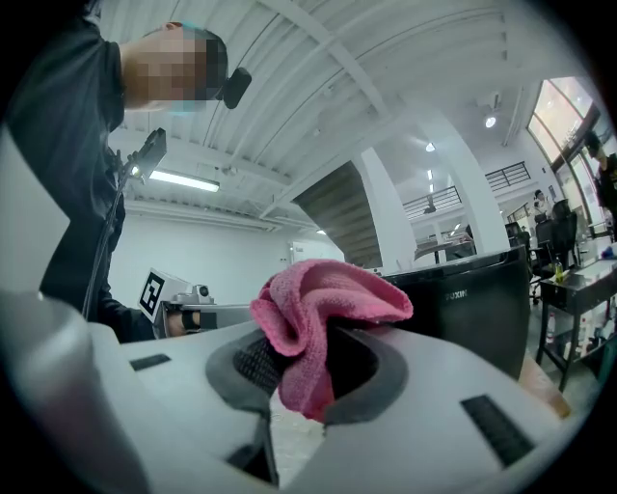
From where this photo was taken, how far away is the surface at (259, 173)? about 2.01m
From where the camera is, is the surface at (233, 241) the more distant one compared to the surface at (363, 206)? yep
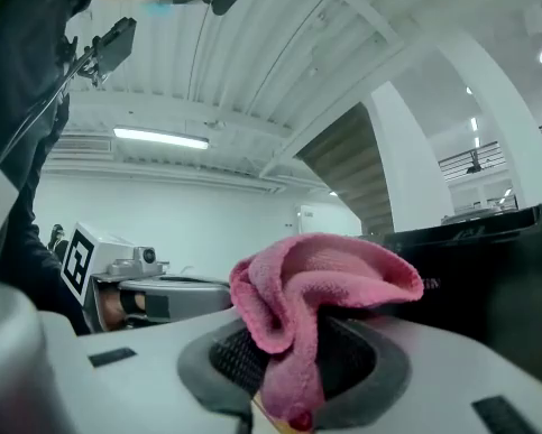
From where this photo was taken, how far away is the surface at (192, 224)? about 3.12m
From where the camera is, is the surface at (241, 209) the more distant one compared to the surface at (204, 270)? yep
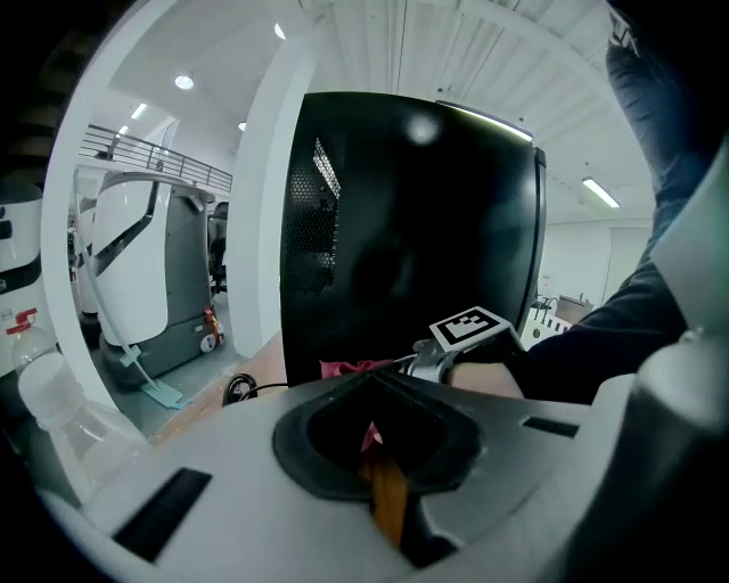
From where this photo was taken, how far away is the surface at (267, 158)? about 0.72m
